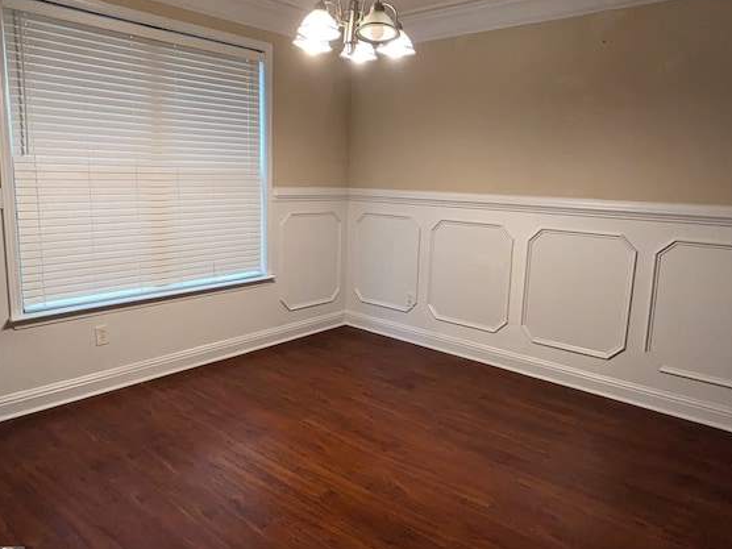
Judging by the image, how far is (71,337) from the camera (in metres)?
2.99

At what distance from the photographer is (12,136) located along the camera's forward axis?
8.57 feet

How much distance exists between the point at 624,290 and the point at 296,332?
2.40 metres

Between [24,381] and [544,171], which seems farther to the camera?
[544,171]

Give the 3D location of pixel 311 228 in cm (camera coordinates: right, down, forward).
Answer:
(-44, -37, 426)

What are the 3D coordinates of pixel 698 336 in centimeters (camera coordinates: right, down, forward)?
(186, 34, 303)

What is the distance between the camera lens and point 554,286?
3.51 m

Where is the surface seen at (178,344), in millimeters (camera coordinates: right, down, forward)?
(-1252, 464, 3518)

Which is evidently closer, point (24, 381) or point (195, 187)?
point (24, 381)

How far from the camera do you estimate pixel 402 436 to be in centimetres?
280

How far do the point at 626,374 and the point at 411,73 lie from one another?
2572mm

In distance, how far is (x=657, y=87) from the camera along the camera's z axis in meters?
3.00

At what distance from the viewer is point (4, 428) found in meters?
2.70

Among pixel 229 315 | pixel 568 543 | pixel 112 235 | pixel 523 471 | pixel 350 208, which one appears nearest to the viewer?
pixel 568 543

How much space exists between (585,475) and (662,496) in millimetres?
312

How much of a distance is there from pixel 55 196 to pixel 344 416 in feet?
6.50

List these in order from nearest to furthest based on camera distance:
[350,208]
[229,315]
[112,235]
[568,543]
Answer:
1. [568,543]
2. [112,235]
3. [229,315]
4. [350,208]

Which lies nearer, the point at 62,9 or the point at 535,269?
the point at 62,9

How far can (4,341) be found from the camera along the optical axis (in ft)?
8.96

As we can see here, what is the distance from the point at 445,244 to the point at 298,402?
1.65 metres

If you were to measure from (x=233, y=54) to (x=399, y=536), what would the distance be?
3047 mm

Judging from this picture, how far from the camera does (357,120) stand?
4377mm

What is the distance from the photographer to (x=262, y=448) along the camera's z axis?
262cm
